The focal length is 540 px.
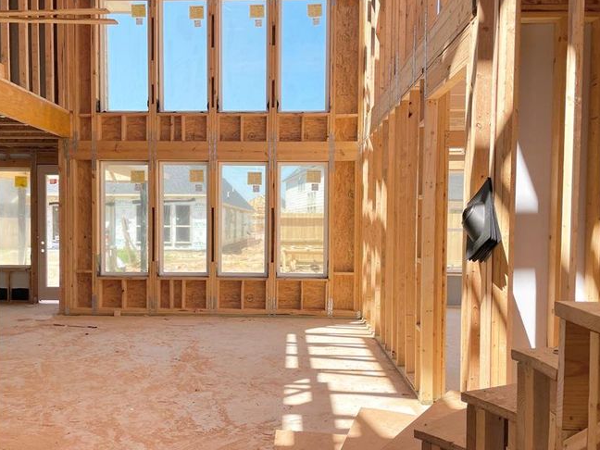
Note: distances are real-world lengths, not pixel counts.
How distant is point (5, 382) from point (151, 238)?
4701 millimetres

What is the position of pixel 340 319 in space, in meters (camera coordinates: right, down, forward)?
(0.73, 1.74, 9.96)

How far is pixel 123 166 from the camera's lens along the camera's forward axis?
10427mm

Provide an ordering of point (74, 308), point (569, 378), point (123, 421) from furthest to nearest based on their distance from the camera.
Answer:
1. point (74, 308)
2. point (123, 421)
3. point (569, 378)

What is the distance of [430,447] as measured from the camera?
7.81 ft

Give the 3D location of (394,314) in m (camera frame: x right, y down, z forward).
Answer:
(1.18, 1.11, 6.82)

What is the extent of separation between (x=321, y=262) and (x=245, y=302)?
1627 mm

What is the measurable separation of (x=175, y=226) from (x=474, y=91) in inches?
296

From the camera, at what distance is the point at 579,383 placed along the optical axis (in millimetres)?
1493

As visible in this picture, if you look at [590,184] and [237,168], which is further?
[237,168]

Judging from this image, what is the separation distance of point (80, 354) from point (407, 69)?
5.40m

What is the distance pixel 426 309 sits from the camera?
17.1 ft

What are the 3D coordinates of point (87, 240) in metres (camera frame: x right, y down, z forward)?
(-4.09, 0.29, 10.31)

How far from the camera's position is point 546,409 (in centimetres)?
170

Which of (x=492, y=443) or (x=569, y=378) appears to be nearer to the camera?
(x=569, y=378)

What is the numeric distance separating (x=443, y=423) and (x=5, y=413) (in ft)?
13.5

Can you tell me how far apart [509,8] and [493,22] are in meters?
0.24

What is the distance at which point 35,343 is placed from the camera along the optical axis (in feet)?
24.9

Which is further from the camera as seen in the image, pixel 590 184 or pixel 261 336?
pixel 261 336

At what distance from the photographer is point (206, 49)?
10225 millimetres

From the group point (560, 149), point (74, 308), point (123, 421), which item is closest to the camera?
point (560, 149)

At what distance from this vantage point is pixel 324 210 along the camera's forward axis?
10352 mm

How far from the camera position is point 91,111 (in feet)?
33.6
